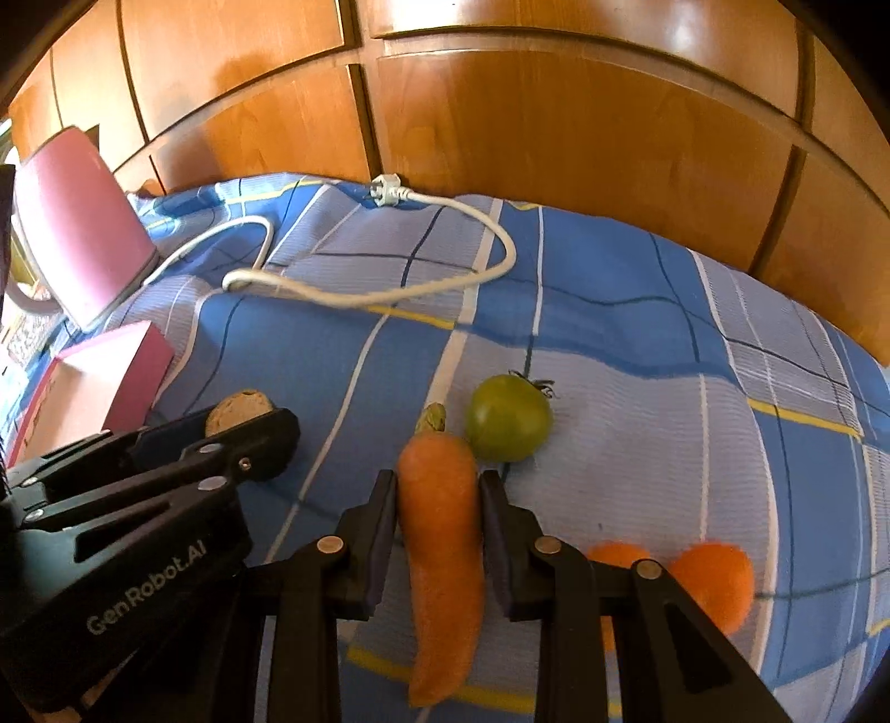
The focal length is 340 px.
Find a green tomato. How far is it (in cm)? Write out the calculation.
Location: (508, 415)
Endpoints: (503, 461), (516, 373)
Apparent size = sqrt((516 - 503)^2 + (461 - 373)^2) = 89 px
True size ≈ 3.3 cm
Depth = focal length * true size / apparent size = 340 * 3.3 / 89 = 12.6 cm
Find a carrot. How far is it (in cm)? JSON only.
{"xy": [440, 523], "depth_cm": 9.9}
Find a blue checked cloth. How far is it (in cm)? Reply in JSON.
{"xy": [712, 410], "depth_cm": 12.7}
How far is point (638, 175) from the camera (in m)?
0.205
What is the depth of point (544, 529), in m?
0.114
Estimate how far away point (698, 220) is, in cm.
20.9
